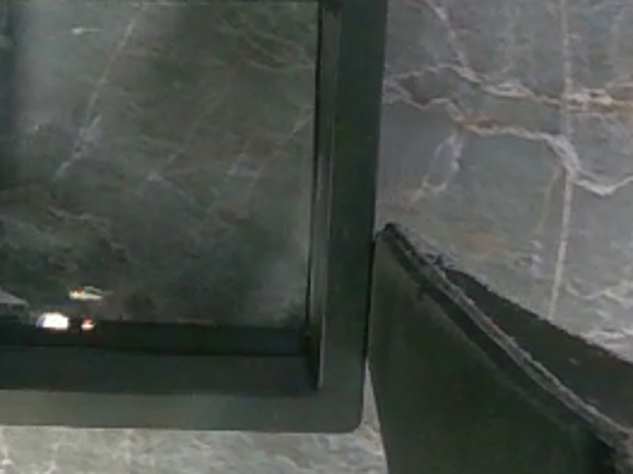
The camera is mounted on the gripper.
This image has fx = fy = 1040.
**Question:** What is the distance between the camera and the surface at (167, 328)? A rough figure will do.
**Answer:** 0.17 m

**Question:** Tell me whether the surface at (58, 128) is closer to the camera than the surface at (379, 54).
**Answer:** Nope

**Question:** What is the distance between the camera and the surface at (629, 383)? A rough figure will do.
**Answer:** 0.10 m

**Question:** How far apart, point to point, are the surface at (167, 328) and the surface at (492, 434)? A rough figure will do.
**Answer:** 0.08 m

**Question:** Taking 0.2 m as the threshold, is the surface at (492, 434) beyond it from the camera?
**Answer:** Nope

**Question:** dist the surface at (629, 383) to the surface at (58, 128)? A rough figure will do.
**Answer:** 0.09 m

